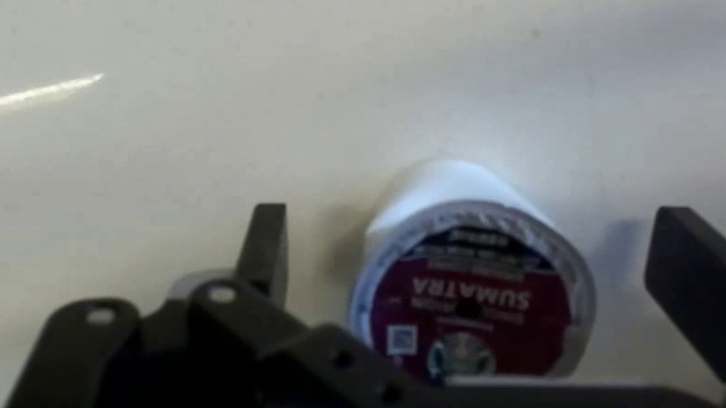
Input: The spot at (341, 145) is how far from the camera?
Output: 171mm
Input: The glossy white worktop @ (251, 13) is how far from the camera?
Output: 156mm
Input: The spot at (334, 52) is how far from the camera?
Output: 161mm
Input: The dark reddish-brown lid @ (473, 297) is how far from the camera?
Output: 141mm
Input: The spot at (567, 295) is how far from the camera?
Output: 138mm
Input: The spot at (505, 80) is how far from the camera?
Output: 164mm
